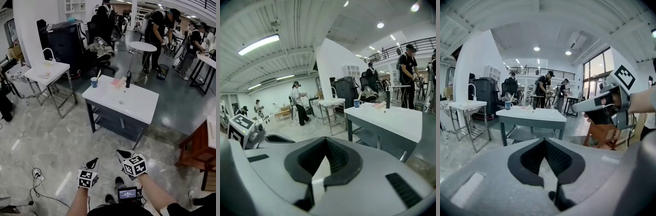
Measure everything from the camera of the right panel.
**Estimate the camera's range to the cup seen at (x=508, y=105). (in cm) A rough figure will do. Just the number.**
69

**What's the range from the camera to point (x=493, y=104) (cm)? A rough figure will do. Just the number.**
132

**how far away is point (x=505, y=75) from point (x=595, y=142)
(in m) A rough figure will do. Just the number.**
5.47

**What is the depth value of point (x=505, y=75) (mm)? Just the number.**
3478

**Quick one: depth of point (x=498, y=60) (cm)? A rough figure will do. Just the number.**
249

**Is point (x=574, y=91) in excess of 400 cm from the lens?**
yes

